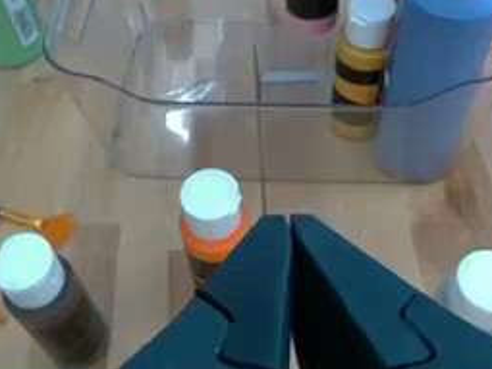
[request] Facing the camera, which way do I nudge the small yellow-banded bottle at pixel <361, 60> so it gets nearer the smooth white cap at pixel <26, 269>, my right or left?
[reply] right
[request] Someone behind the camera has a finger on the small yellow-banded bottle at pixel <361, 60>. Should I tell them to slide it left or right to reach the smooth white cap at pixel <26, 269>?
[reply] left
[request] Trimming the image upward from its lower edge, which of the smooth white cap at pixel <26, 269> or the small yellow-banded bottle at pixel <361, 60> is the first to be trimmed off?
[reply] the smooth white cap
